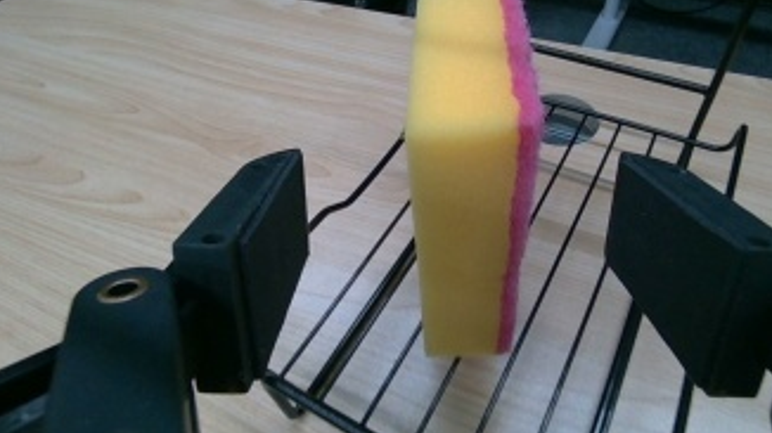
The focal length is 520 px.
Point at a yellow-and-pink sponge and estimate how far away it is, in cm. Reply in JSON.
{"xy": [474, 117], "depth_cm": 10.9}
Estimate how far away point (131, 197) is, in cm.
30.0
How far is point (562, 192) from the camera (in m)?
0.280
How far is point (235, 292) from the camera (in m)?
0.073
